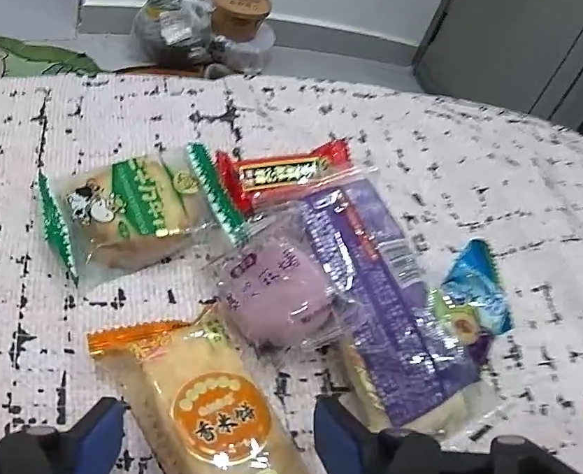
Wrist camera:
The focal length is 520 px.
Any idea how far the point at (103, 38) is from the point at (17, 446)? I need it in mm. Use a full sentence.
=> The distance separating the point at (103, 38) and the point at (17, 446) is roughly 1230 mm.
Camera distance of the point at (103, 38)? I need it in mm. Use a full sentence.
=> From the lens, the point at (103, 38) is about 1127 mm away.
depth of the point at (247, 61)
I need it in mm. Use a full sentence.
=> The distance between the lens and the point at (247, 61) is 1125 mm.
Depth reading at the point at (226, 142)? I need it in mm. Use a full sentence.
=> The depth of the point at (226, 142) is 265 mm.
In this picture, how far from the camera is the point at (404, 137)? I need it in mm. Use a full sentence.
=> The point at (404, 137) sits 314 mm from the camera.
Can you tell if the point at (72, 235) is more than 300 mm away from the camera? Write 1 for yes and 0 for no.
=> 0
